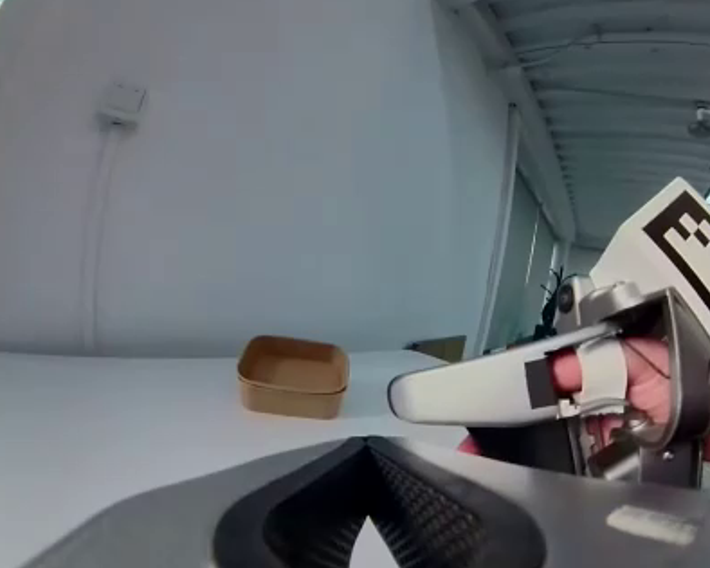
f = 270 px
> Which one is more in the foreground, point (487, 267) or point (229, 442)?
Point (229, 442).
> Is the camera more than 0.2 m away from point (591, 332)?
No.
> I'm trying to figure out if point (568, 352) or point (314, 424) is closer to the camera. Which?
Point (568, 352).
